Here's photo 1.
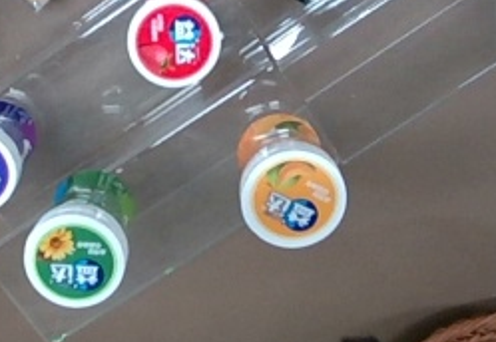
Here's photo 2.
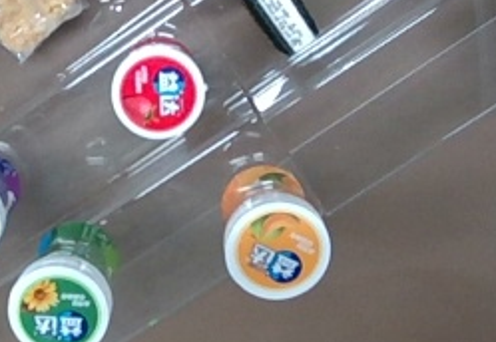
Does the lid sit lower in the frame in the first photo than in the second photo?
no
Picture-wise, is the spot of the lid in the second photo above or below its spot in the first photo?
below
